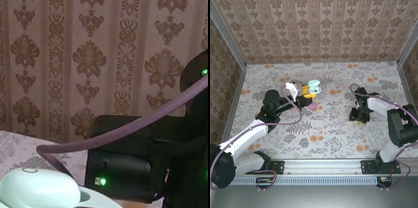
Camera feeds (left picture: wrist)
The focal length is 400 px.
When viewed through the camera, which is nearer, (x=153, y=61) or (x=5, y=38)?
(x=153, y=61)

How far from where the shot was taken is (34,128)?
0.886 m

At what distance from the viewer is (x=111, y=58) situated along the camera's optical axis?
769 mm

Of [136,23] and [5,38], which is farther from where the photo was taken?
[5,38]

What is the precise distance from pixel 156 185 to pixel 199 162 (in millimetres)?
39

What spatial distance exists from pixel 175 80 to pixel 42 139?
0.320m

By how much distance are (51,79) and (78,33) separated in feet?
0.381

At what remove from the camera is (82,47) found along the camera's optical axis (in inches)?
30.72

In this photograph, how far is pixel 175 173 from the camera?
34.0cm

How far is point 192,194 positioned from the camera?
0.333 m

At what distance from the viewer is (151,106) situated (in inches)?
30.47

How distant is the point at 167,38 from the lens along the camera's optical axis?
725 millimetres

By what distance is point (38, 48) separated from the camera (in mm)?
813

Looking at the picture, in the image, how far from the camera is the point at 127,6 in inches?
28.69

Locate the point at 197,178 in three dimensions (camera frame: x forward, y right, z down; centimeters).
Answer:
(32.8, 7.2, 5.9)

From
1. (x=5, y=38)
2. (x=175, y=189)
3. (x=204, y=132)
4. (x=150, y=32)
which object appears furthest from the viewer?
(x=5, y=38)

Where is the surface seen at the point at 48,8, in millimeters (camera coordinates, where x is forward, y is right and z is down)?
(777, -107, -182)

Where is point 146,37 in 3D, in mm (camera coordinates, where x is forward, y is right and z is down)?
(735, 71, -115)

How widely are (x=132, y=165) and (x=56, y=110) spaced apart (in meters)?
0.534

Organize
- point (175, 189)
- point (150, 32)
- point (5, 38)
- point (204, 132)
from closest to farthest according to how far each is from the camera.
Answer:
point (204, 132) < point (175, 189) < point (150, 32) < point (5, 38)

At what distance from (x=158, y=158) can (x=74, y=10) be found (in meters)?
0.492

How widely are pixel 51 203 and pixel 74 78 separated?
2.364ft
